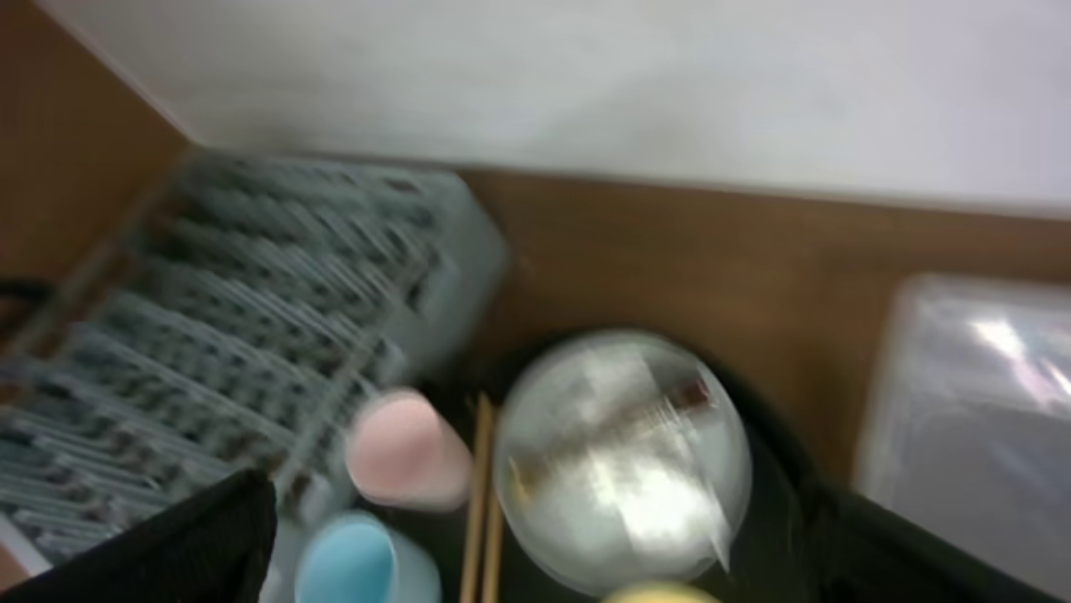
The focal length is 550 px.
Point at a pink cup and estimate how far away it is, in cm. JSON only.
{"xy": [407, 451], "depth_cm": 40.2}
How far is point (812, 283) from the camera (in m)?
0.441
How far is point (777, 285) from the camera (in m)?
0.451
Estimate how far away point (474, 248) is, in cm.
52.9
